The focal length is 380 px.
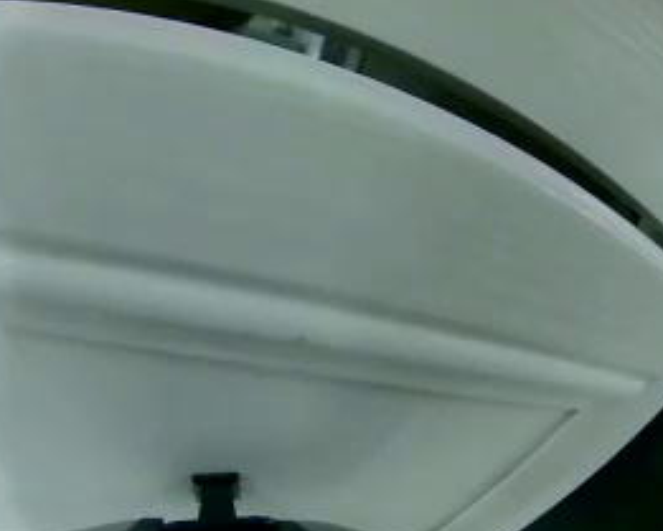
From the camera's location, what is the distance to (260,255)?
0.291 ft

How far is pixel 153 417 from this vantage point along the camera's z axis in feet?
0.321

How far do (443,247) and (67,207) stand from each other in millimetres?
90

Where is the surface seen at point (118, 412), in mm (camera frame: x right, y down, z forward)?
(-61, 43, 94)

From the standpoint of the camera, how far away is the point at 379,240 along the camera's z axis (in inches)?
3.78

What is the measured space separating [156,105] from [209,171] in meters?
0.017

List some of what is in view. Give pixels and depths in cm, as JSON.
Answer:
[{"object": "small black handle", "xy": [214, 499], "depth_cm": 10.6}]

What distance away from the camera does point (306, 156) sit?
0.080 m

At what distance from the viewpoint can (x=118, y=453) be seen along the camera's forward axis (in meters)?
0.099

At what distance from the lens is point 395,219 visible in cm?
9.4

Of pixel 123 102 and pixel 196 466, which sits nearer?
pixel 123 102

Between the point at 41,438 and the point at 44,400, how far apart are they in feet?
0.058

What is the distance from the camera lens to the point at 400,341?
0.108m

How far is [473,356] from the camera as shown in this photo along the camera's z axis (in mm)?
117

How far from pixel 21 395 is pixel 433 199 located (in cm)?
12.5

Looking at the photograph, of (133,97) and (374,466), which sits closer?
(133,97)

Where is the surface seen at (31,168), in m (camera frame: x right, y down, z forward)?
(-0.059, -0.023, 0.063)

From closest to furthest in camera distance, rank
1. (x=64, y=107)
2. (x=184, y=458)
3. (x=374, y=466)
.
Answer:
(x=64, y=107) < (x=184, y=458) < (x=374, y=466)
